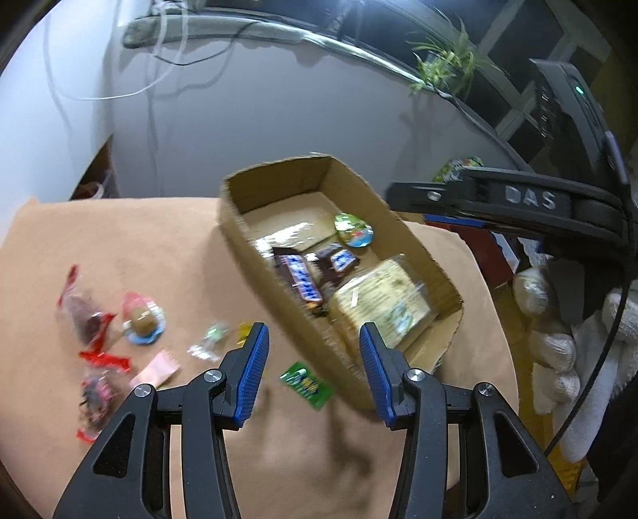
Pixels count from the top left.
(1) Is pixel 186,296 or is pixel 408,101 the farther one from the camera?
Solution: pixel 408,101
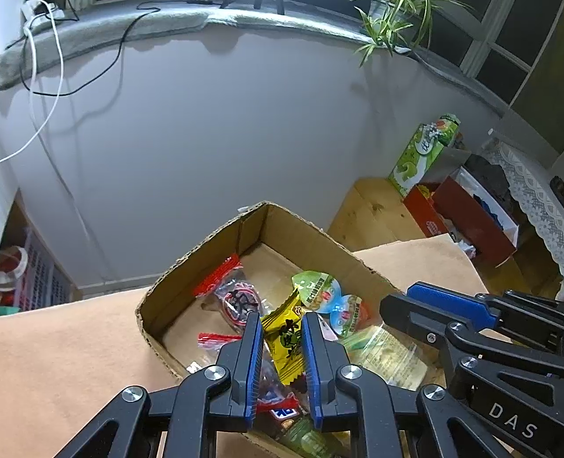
(2) Is pixel 351,338 or is pixel 147,223 the farther one from the camera?
Solution: pixel 147,223
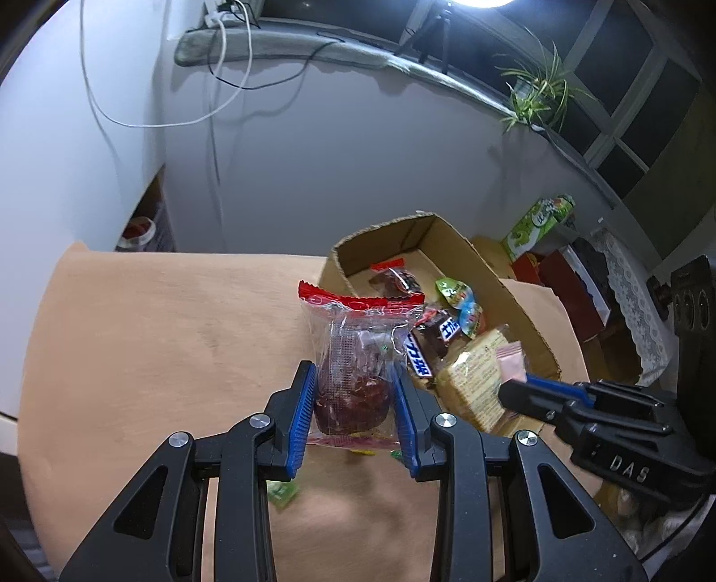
(3) Is pixel 262,156 or is pixel 164,313 the farther one from the camera?
Solution: pixel 262,156
